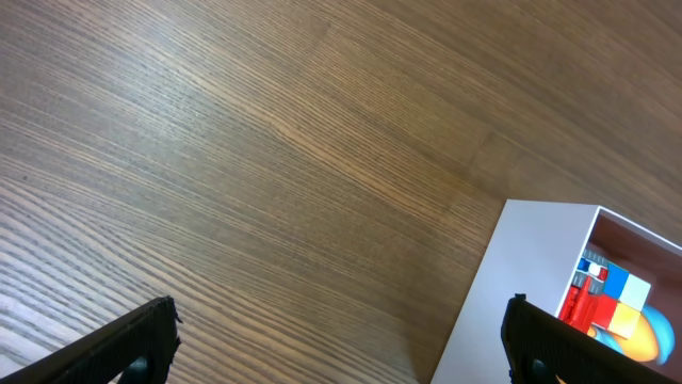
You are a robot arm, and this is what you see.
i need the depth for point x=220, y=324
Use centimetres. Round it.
About 27 cm.

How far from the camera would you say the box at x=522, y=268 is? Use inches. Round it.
About 10 in.

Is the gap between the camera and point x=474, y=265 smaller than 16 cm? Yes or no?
No.

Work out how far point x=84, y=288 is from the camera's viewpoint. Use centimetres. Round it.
About 25 cm.

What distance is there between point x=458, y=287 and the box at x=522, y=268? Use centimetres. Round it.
About 6 cm.

